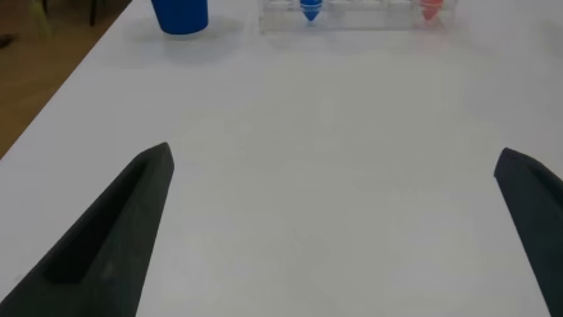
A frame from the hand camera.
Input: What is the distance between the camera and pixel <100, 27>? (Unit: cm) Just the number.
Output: 232.9
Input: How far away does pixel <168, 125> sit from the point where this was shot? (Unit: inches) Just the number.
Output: 15.0
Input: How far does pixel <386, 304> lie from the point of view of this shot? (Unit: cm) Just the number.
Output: 24.1
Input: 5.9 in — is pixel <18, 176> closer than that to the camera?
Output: No
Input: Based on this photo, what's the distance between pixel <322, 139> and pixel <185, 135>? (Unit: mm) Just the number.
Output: 120
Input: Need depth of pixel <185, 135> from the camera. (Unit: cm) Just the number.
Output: 36.9
